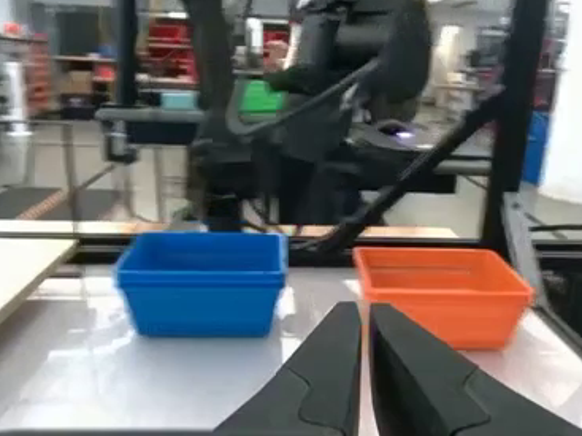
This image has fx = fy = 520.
Where should a robot be, right or left of the blue basket at (199, 278), to pull it away from the side edge of the picture it's nearest? Answer: Right
To blur out the blue basket at (199, 278) for privacy, which half of the image can stay sharp, left or right? Answer: Right
Would the orange basket at (452, 309) have to move leftward in the picture to reach its centre? Answer: Yes
